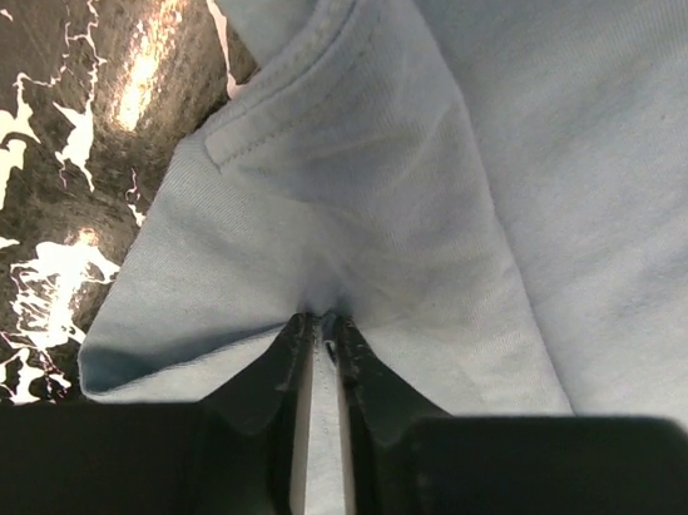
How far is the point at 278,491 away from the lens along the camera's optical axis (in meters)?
0.07

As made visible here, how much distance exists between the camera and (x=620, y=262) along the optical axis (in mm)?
138

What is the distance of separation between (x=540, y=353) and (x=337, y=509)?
0.13 meters

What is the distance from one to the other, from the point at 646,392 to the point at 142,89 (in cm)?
18.3

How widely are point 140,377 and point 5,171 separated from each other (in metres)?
0.08

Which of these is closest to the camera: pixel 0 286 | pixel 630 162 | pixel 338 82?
pixel 338 82

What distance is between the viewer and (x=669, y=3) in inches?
3.98

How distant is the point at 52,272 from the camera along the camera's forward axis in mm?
141

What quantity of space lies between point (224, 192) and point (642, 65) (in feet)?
0.33

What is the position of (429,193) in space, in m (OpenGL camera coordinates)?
(0.020, 0.015, -0.114)

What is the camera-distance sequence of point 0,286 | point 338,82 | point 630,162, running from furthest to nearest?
point 0,286 → point 630,162 → point 338,82

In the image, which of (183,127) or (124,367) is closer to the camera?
(183,127)

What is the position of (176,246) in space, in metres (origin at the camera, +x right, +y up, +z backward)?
(-0.046, 0.003, -0.133)

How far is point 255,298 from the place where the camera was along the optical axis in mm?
144

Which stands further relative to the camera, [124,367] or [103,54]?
[124,367]

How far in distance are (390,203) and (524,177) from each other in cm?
3.6

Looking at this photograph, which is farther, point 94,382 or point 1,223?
point 94,382

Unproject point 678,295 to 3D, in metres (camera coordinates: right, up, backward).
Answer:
(0.098, -0.011, -0.144)

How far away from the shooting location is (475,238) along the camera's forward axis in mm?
122

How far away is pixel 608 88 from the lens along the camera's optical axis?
0.364 ft

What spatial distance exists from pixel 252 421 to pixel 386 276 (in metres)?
0.07

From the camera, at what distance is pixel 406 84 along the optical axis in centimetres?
9.9

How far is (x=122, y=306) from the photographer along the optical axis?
14.6 centimetres
